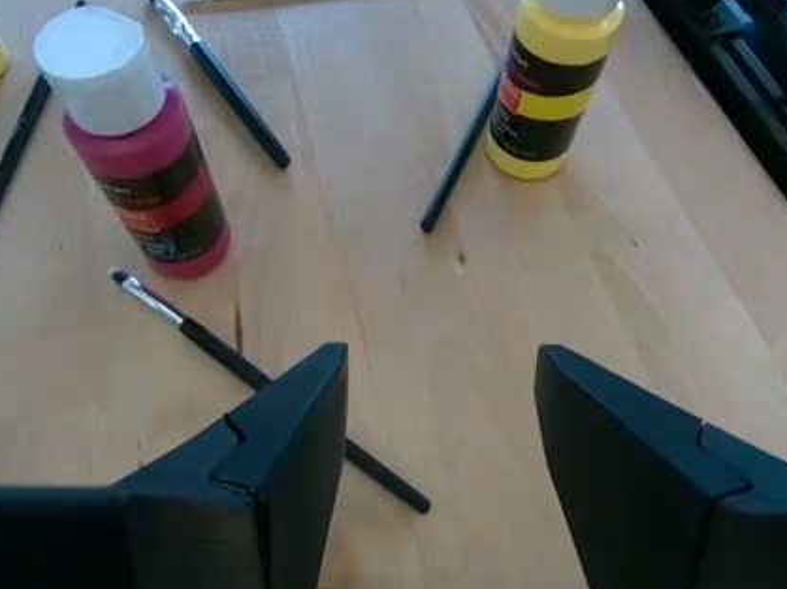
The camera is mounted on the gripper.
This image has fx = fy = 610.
Side offset from my fingertips to the tall pink bottle seen at (128, 128) in mm?
=> left 79 millimetres
Is it a move to the right to line the TCP up with the white cap seen at (91, 47)?
=> no
Compute the distance along the gripper's forward axis from the finger tips to the tall pink bottle seen at (128, 128). Answer in mm.
=> approximately 68 millimetres
how far forward along the gripper's axis is the white cap seen at (91, 47) relative to the finger tips
Answer in mm.
=> approximately 63 millimetres
